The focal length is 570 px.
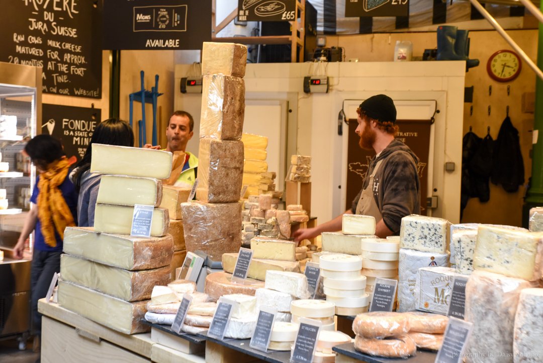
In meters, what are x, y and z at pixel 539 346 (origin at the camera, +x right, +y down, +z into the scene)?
(0.61, 0.38, 1.29)

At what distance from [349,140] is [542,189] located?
2159 mm

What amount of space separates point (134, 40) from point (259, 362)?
13.4 feet

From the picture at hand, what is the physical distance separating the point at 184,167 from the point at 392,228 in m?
1.65

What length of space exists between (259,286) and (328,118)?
4.89 metres

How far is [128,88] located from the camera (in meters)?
6.43

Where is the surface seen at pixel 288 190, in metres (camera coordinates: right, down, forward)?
(0.15, 0.07, 4.79)

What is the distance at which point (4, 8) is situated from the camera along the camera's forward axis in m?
5.02

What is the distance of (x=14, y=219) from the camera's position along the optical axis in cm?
469

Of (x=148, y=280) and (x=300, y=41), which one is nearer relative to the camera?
(x=148, y=280)

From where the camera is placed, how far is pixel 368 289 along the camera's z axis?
2.07 metres

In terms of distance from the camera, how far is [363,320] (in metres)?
1.54

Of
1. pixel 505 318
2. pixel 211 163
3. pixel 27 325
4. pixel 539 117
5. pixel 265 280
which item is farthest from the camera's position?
pixel 539 117

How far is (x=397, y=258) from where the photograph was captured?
6.75 feet

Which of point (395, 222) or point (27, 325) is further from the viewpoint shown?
point (27, 325)

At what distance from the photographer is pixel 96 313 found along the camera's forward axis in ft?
7.55

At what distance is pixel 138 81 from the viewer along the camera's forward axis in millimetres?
6613

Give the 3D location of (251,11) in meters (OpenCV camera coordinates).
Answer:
(-0.21, -1.79, 5.98)

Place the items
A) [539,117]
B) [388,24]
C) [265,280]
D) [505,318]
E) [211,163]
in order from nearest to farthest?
[505,318] → [265,280] → [211,163] → [539,117] → [388,24]

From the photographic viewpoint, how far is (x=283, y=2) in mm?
5844

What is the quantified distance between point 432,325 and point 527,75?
22.2 feet

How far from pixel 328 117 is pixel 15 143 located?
3587 millimetres

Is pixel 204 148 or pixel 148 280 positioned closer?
pixel 148 280
